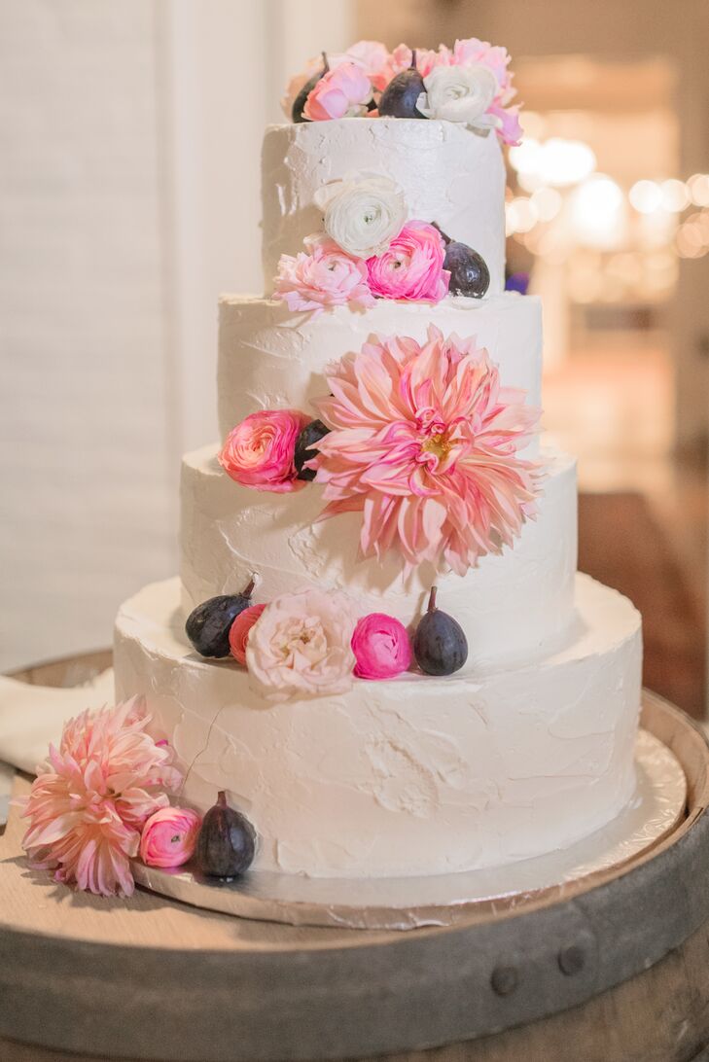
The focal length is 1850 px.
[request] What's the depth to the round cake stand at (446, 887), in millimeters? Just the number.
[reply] 1130
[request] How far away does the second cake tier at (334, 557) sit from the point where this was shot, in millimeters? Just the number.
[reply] 1161
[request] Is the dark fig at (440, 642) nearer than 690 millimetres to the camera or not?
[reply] nope
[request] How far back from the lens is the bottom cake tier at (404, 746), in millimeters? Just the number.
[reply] 1134
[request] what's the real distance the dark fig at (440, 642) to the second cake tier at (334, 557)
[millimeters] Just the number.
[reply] 87
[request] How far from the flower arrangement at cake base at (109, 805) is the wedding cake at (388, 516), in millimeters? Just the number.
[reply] 253
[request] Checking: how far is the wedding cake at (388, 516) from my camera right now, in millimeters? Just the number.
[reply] 1114
